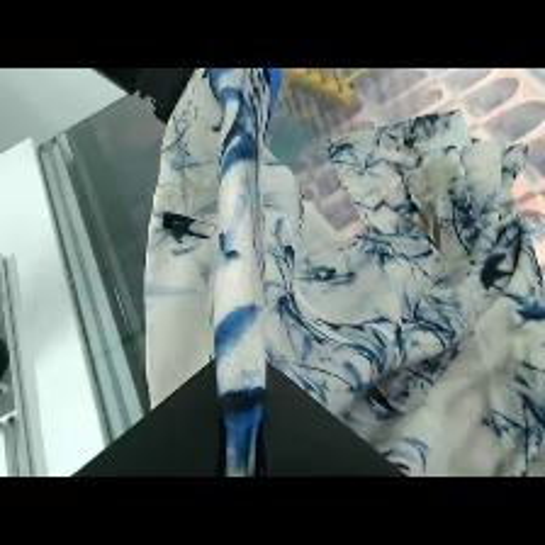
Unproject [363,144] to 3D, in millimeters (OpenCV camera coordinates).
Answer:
(143, -177, 630)

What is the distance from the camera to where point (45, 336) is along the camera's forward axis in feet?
2.256

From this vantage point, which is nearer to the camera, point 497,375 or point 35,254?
point 497,375

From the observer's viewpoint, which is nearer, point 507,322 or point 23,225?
point 507,322

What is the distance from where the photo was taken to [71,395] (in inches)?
24.09

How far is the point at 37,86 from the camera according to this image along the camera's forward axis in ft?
3.263

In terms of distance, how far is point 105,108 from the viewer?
101.8 cm

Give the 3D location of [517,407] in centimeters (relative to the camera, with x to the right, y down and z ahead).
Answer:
(20.4, 7.8, 40.9)

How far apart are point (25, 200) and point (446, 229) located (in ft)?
2.251

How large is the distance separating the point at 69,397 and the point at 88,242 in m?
0.254

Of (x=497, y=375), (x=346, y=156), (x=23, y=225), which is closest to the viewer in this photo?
(x=497, y=375)

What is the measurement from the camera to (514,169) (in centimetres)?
52.5

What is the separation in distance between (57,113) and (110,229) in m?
0.390

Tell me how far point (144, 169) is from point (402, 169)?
1.326 feet

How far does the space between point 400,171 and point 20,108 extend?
2.425 feet

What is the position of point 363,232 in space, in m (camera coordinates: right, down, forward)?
(0.131, -0.072, 0.580)

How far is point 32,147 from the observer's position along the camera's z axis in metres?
1.022

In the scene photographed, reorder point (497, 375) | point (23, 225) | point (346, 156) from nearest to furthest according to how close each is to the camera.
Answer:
point (497, 375) → point (346, 156) → point (23, 225)

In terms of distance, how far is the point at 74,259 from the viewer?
2.515ft

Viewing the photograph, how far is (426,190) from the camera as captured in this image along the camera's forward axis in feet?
1.752

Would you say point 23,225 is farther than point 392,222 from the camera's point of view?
Yes

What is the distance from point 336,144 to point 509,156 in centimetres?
18.5

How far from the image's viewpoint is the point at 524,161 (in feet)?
1.750
